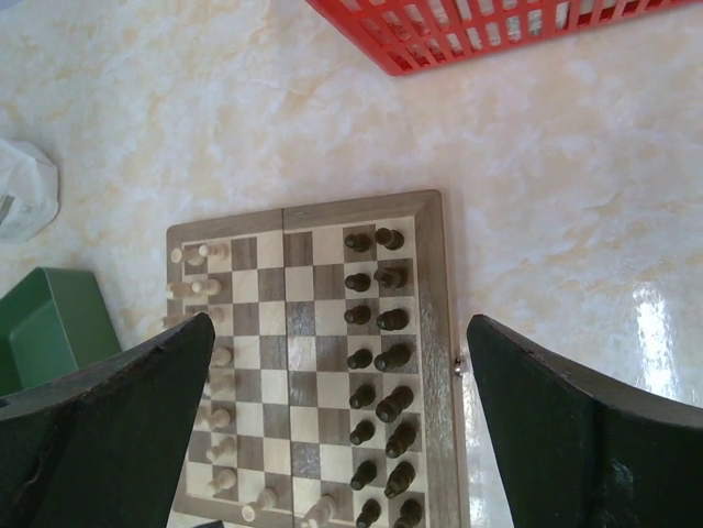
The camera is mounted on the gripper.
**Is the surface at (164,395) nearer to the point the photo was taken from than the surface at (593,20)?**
Yes.

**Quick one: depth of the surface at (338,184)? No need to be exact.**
Its depth is about 403 mm.

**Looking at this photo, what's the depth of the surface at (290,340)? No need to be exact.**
About 384 mm from the camera.

